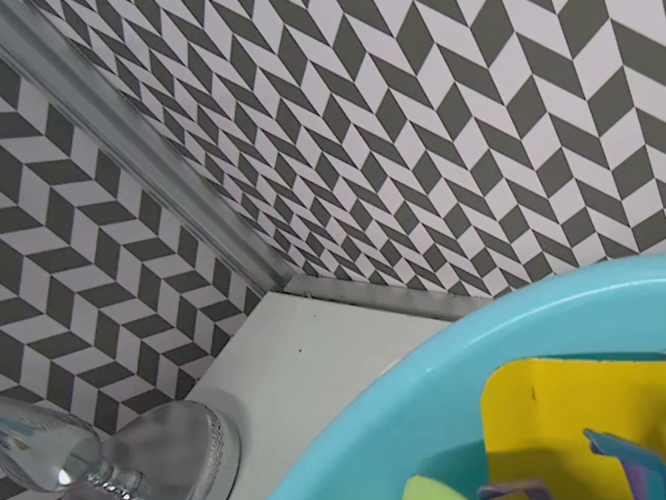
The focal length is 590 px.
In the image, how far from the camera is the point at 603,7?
0.761 feet

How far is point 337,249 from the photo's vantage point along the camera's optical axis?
0.558 m

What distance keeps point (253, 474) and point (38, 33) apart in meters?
0.328

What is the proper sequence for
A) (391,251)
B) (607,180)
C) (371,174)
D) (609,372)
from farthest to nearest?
1. (391,251)
2. (371,174)
3. (607,180)
4. (609,372)

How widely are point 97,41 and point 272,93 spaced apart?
15.9cm

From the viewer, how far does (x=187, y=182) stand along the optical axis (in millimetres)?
605

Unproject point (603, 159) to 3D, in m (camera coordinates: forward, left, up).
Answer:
(0.284, -0.134, 0.046)

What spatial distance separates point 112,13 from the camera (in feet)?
1.591

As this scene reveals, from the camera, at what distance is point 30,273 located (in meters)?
0.572

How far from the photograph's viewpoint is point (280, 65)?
1.332ft

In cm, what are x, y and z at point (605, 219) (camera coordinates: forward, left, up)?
(31.1, -14.9, 1.9)

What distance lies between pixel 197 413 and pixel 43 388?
12.4cm

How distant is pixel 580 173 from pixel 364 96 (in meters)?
0.135

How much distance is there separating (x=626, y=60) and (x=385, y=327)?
0.294m

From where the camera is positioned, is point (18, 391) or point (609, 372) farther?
point (18, 391)

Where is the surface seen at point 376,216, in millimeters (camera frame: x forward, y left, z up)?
(471, -35, 23)

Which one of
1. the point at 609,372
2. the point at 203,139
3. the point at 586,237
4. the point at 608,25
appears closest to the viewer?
the point at 609,372

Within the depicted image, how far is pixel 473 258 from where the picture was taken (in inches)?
16.76

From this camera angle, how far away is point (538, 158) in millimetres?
315

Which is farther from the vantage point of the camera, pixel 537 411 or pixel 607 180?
pixel 607 180

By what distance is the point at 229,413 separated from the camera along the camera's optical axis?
1.764 ft

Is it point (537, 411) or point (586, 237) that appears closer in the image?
point (537, 411)

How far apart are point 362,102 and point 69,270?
12.47 inches
